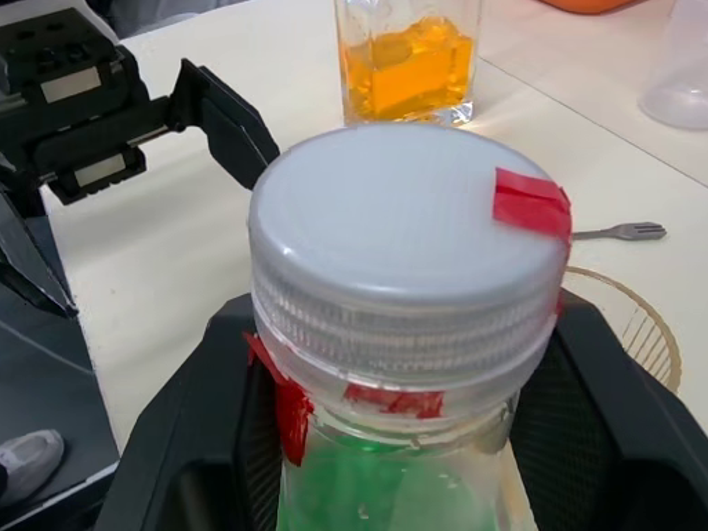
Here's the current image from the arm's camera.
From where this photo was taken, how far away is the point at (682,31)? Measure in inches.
15.2
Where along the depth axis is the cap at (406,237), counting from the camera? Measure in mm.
58
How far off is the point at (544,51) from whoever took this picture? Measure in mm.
501
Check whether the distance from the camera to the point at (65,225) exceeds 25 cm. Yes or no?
Yes.
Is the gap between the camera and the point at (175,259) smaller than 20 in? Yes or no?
Yes.
